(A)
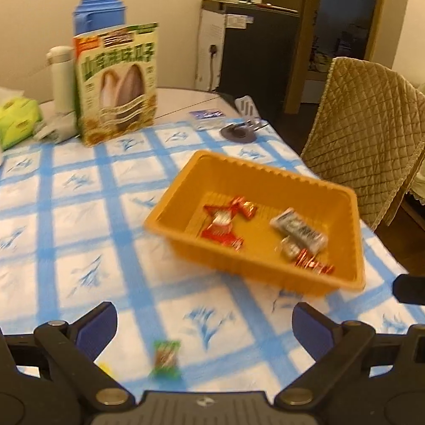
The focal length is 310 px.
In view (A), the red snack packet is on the right.
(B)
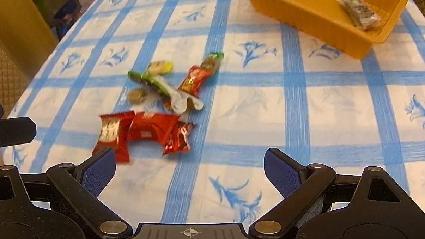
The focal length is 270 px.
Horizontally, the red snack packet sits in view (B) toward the left.
